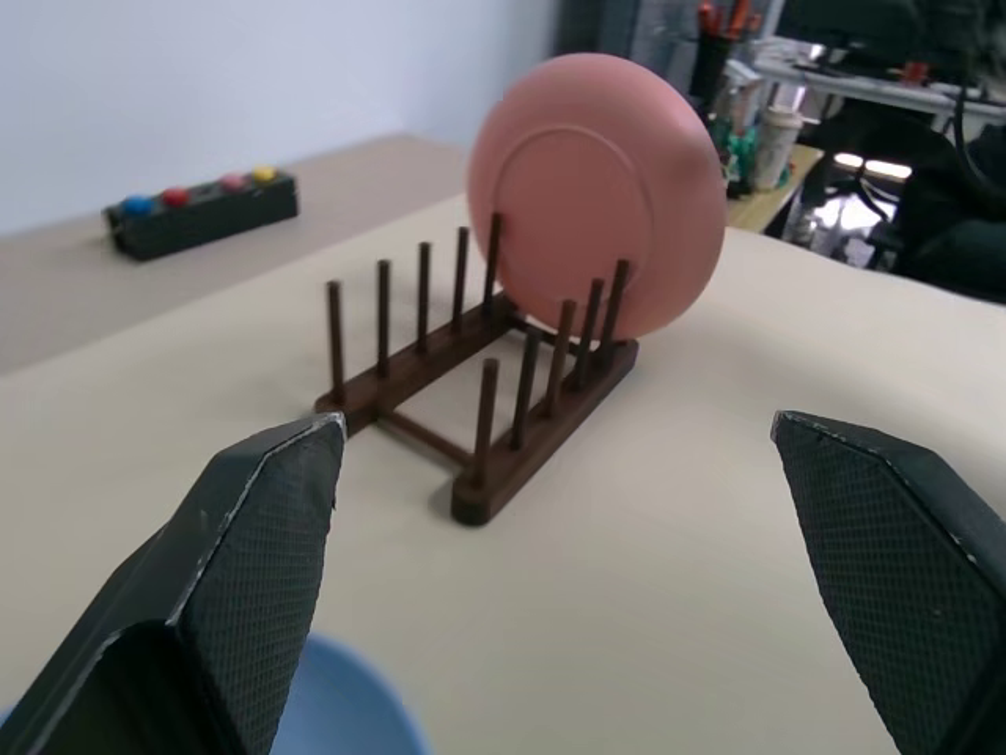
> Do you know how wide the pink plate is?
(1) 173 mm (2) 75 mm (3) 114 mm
1
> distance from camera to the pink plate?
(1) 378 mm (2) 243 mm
1
